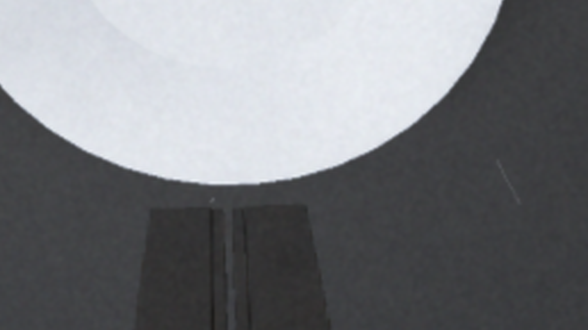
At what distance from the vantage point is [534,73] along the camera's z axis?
0.713 ft

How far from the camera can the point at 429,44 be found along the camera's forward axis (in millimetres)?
190

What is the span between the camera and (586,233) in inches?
10.75

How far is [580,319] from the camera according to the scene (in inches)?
12.49

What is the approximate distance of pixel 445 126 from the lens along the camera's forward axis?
0.755 feet
